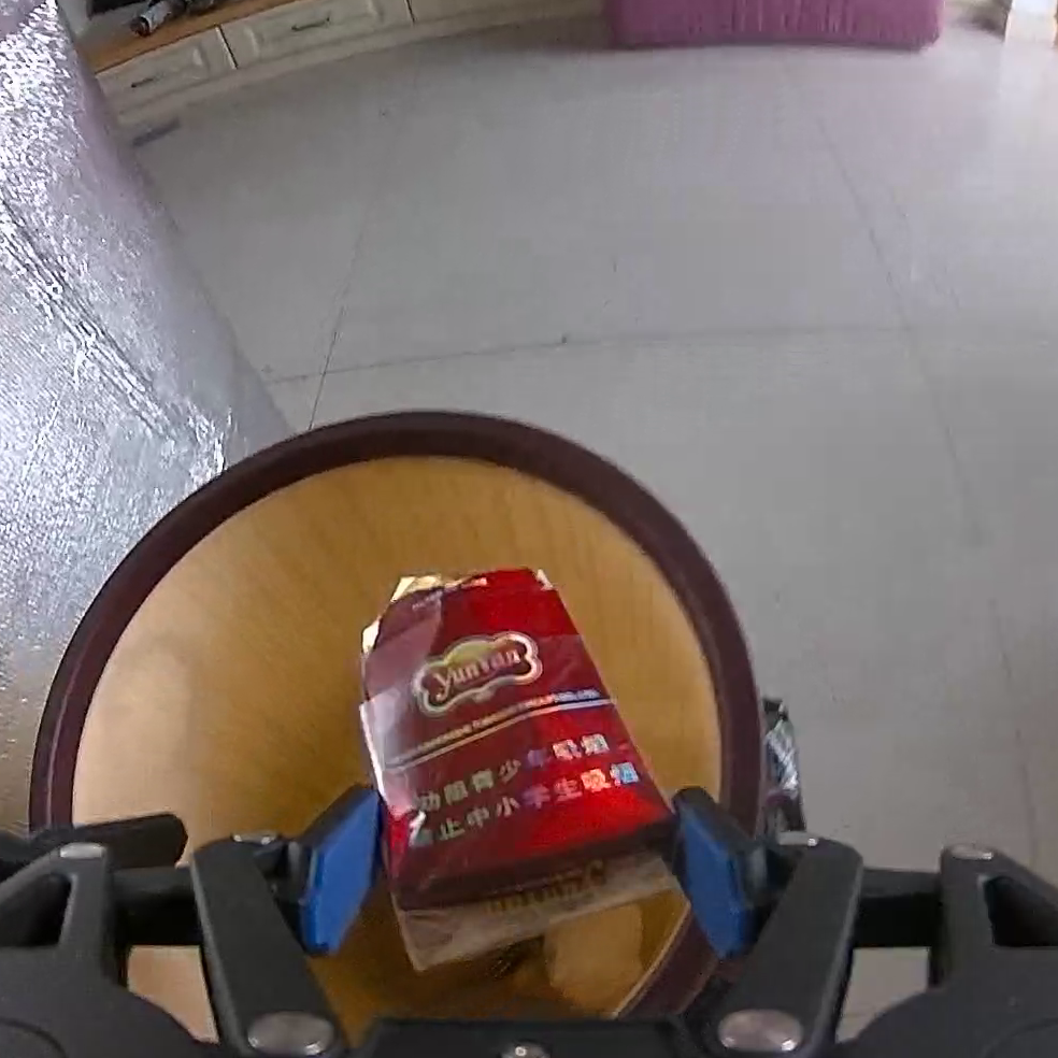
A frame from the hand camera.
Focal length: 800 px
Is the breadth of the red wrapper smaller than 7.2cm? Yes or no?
Yes.
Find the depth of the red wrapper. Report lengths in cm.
12.8cm.
